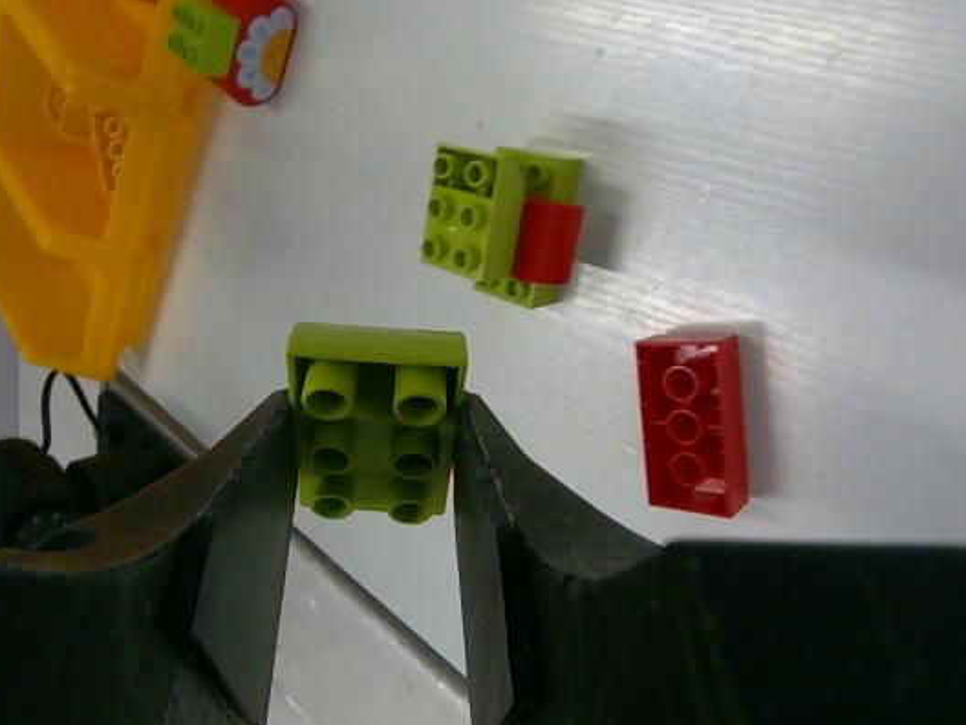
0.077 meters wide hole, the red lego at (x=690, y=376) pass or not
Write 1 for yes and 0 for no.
1

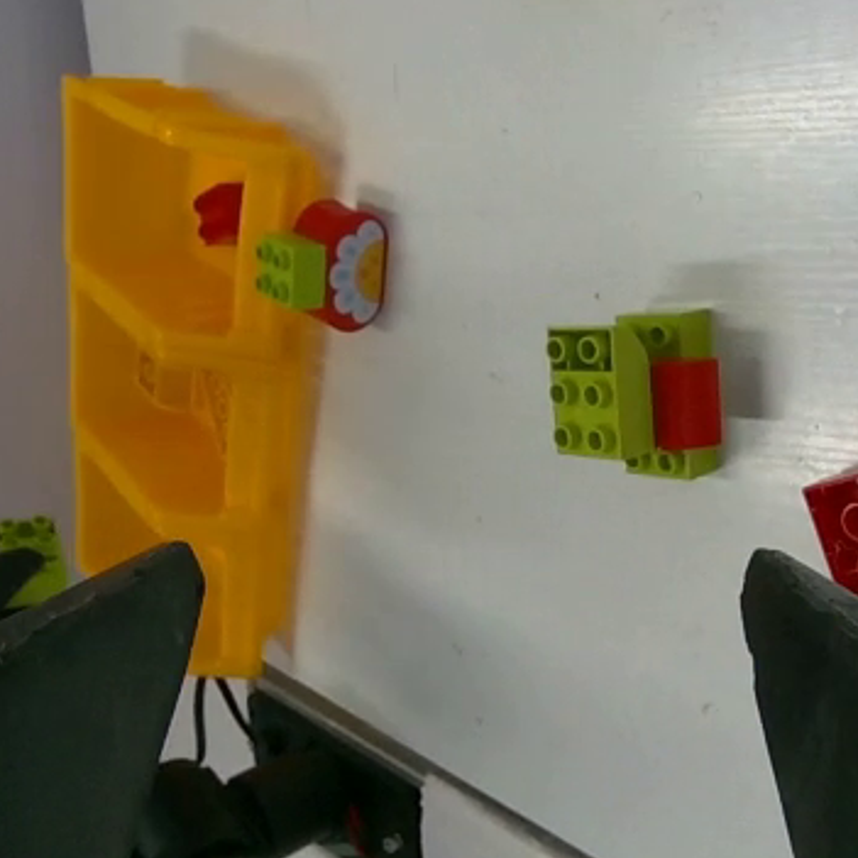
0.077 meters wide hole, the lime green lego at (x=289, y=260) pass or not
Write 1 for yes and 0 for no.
1

